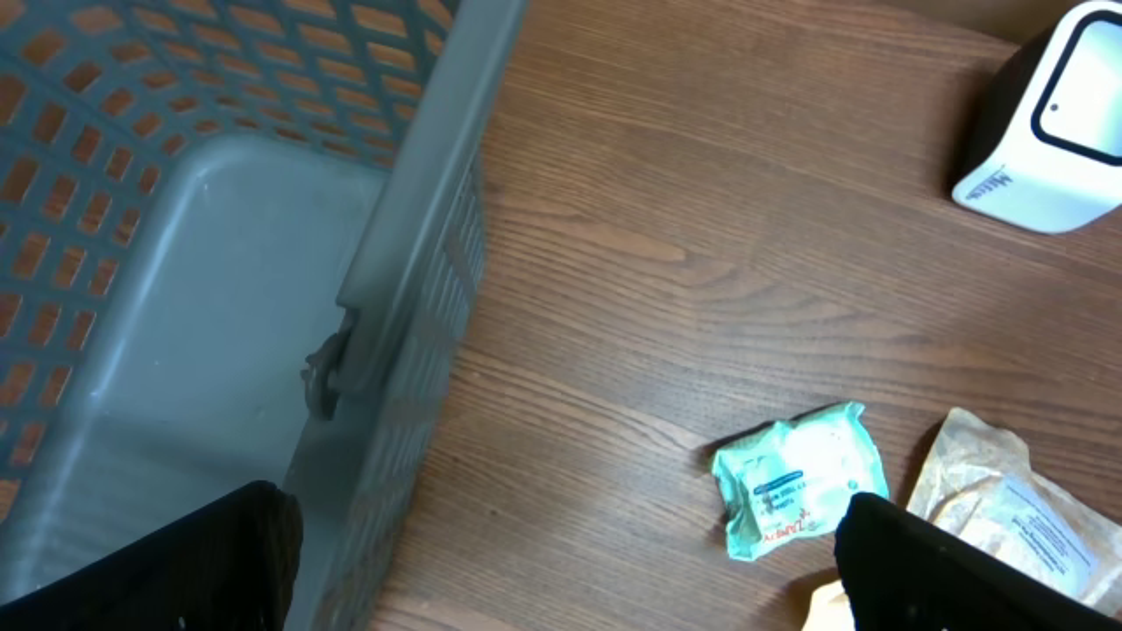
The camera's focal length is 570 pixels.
If the arm reached for the image centre instead of the grey basket at (242, 212), which way would it be off from the grey basket at (242, 212), right or left? Return JSON. -> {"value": "right"}
To slide the packet at (793, 472) toward the centre of the photo, which side of it should I push, right or left? Return JSON. -> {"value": "right"}
Would taping a card over the right half of the image leave the packet at (793, 472) mostly uncovered? Return JSON. -> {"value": "no"}
